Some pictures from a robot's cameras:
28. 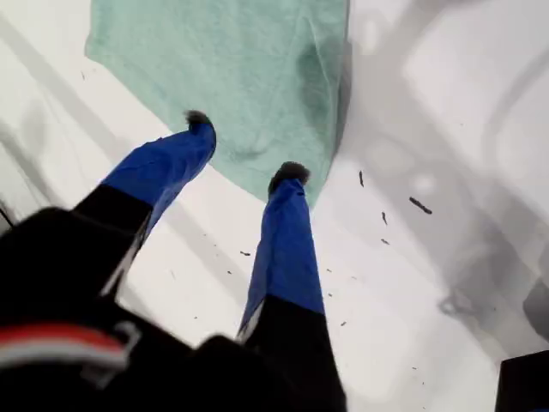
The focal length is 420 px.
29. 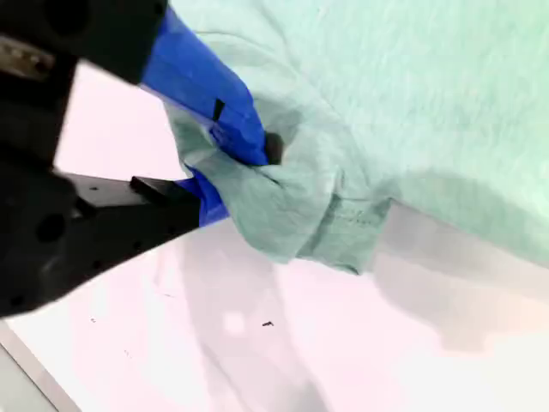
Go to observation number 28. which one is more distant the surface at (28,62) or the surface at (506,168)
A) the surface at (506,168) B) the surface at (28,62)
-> B
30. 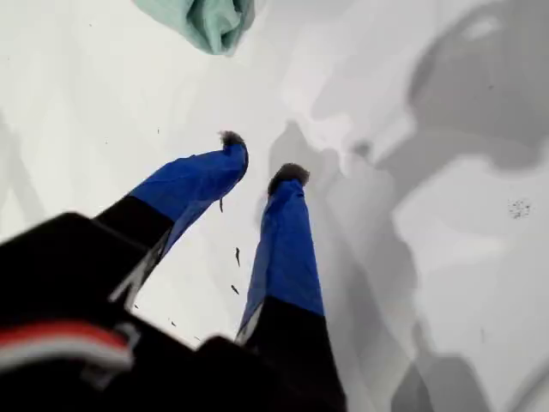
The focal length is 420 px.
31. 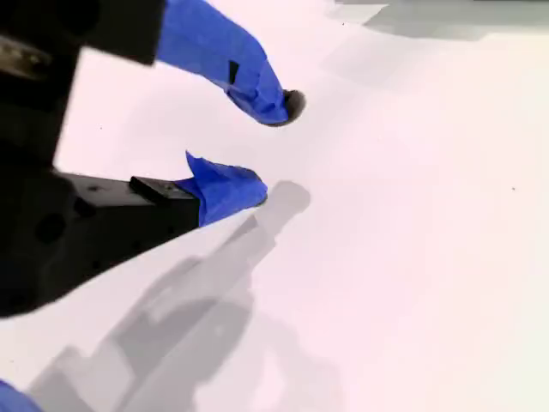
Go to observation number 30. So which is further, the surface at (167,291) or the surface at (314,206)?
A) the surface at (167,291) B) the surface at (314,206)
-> A
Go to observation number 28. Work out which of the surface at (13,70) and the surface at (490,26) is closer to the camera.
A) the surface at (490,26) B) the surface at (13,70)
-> A
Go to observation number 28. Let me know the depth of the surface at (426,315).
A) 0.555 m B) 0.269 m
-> B
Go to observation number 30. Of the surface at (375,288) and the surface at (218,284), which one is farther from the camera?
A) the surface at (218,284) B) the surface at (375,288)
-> A
